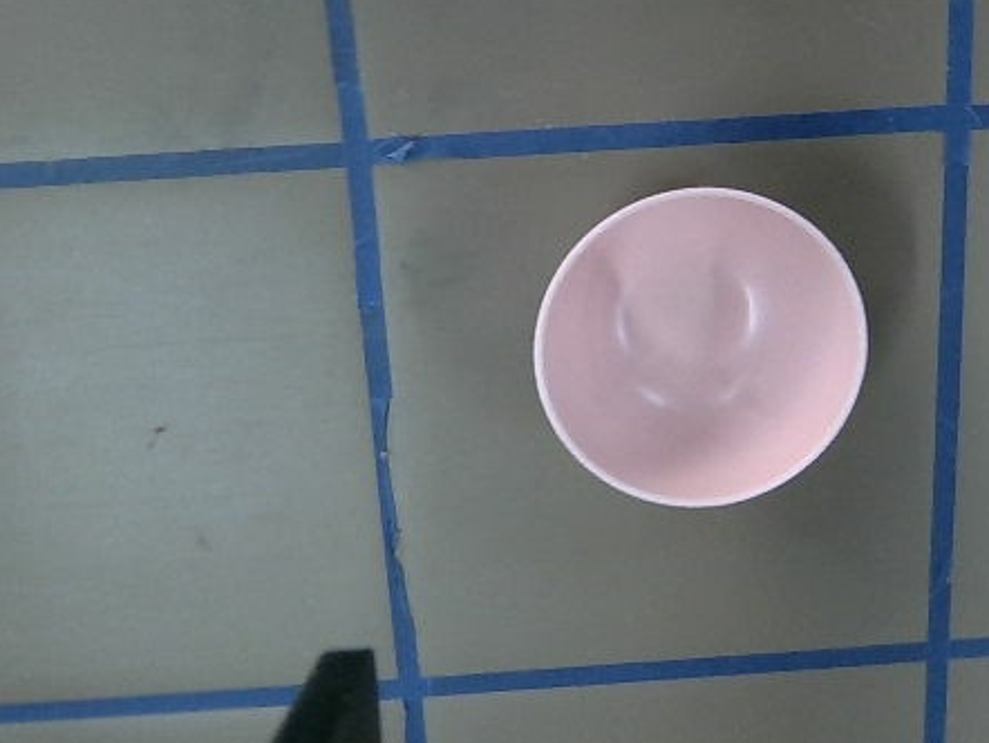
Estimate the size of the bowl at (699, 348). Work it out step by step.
True span ≈ 11.9 cm
Opposite edges: (533, 348), (867, 348)
Apparent span = 867 - 533 = 334 px
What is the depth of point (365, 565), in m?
0.445
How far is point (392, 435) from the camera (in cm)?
43.1
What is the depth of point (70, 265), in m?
0.408
